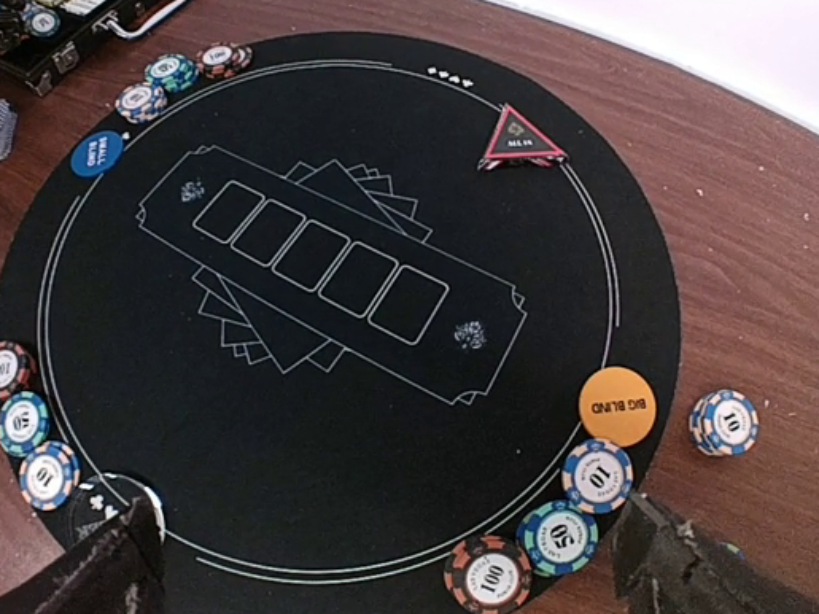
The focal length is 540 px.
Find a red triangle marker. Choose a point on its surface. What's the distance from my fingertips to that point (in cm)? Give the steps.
Where the fingertips would meet: pixel (393, 540), depth ≈ 9.2 cm
Red triangle marker: pixel (520, 140), depth ≈ 38.3 cm
Forward = object depth − fingertip depth = 38.3 − 9.2 = 29.1 cm
Right of the fingertips ≈ 9.8 cm
Down from the fingertips ≈ -13.6 cm
Straight-line distance = √(forward² + right² + down²) = √(29.1² + 9.8² + (-13.6)²) = 33.6 cm
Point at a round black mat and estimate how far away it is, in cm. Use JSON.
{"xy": [345, 400], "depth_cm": 29.4}
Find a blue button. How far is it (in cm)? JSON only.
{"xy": [100, 153], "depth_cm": 39.5}
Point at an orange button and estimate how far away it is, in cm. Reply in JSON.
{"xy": [616, 404], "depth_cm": 28.4}
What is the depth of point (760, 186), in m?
0.380
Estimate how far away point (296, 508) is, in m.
0.261
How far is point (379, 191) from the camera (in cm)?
37.2
